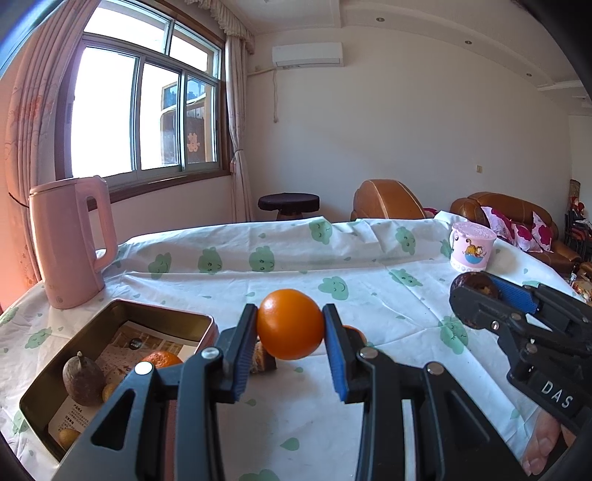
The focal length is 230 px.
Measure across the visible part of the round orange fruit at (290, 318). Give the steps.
Physical span: about 3.7 cm
Opposite edges: (290, 288), (290, 360)
Apparent span = 360 - 288 = 72 px
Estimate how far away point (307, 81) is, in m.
1.99
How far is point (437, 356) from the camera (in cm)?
18.2
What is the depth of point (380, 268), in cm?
37.5
